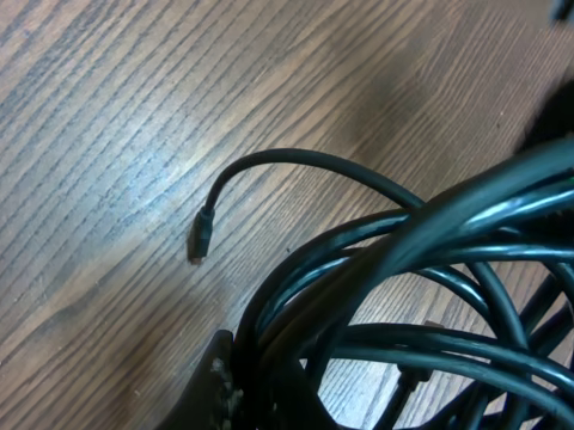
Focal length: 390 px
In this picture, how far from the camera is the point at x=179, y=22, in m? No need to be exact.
0.22 meters.
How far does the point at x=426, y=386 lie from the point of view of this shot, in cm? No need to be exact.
25 centimeters from the camera.
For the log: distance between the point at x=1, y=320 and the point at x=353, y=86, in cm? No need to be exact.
About 23 centimeters, straight-line.
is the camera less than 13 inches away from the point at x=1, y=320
yes
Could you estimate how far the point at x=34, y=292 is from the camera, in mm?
It's about 178 millimeters away.
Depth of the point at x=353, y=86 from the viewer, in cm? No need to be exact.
25 centimeters from the camera.
